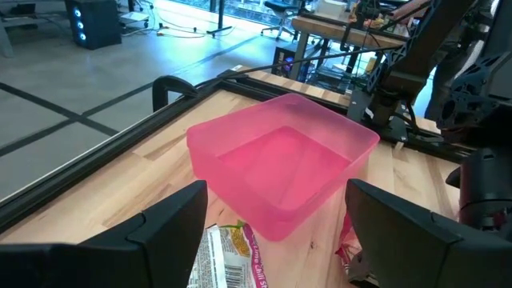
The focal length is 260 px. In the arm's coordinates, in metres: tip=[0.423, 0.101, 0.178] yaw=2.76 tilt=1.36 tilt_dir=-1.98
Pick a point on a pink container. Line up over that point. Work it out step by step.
Pink container: at (279, 163)
Going straight down, the gripper lands: below the image
Gap right in the image ~ 0.049 m
Gap up in the image ~ 0.265 m
Image right, in the arm's axes = (cos(yaw), sin(yaw)) = (cos(2.76), sin(2.76)) = (-0.928, 0.372)
Image up, in the arm's axes = (-sin(yaw), cos(yaw)) = (-0.372, -0.928)
Move = gap right * image right + gap up * image up = 0.049 * (-0.928, 0.372) + 0.265 * (-0.372, -0.928) = (-0.144, -0.228) m
Goal = tip + move = (0.423, 0.101) + (-0.144, -0.228) = (0.279, -0.127) m
Length of the move = sqrt((-0.144)**2 + (-0.228)**2) = 0.270 m
Lined up to begin with (within 0.02 m)? 0.270 >= 0.02, so no
